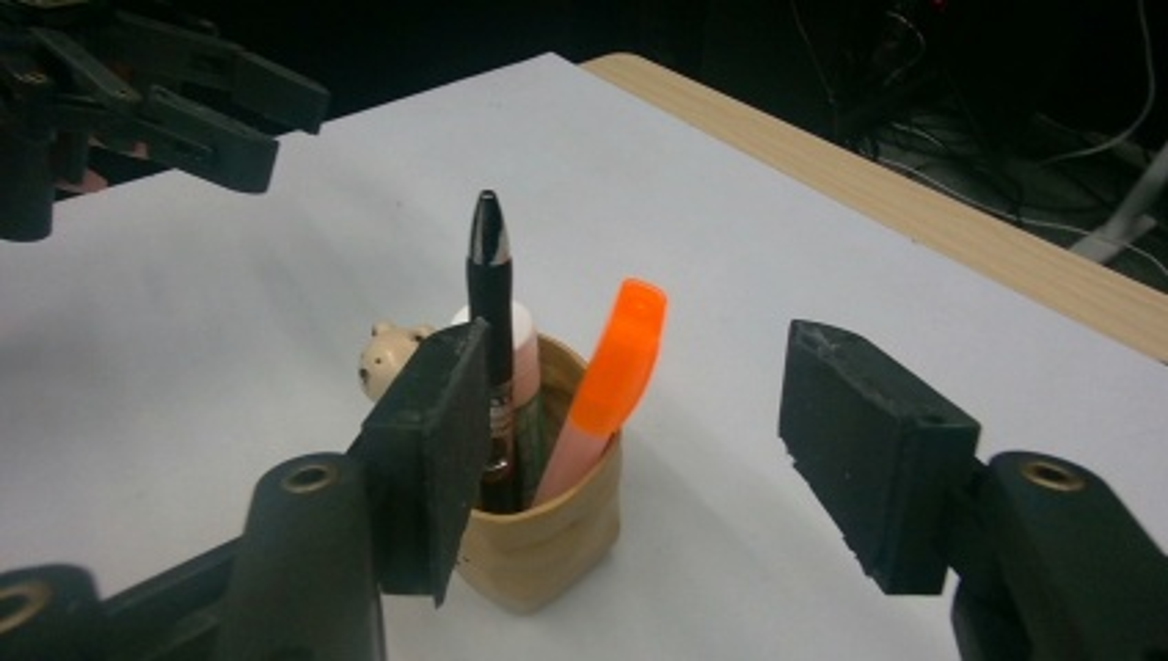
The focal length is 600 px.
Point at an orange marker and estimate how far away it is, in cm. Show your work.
Location: (615, 381)
Opposite edges: (580, 390), (628, 410)
Apparent span = √((628 − 580)² + (410 − 390)²) = 52 px
Actual span ≈ 1.4 cm
Distance = focal length × actual span ÷ apparent span = 600 × 1.4 ÷ 52 = 16.2 cm
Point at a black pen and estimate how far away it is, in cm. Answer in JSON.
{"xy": [488, 260], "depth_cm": 14.1}
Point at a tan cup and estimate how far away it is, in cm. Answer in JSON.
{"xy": [530, 552], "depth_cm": 18.4}
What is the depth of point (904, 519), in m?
0.070
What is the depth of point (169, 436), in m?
0.286
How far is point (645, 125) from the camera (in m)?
0.492
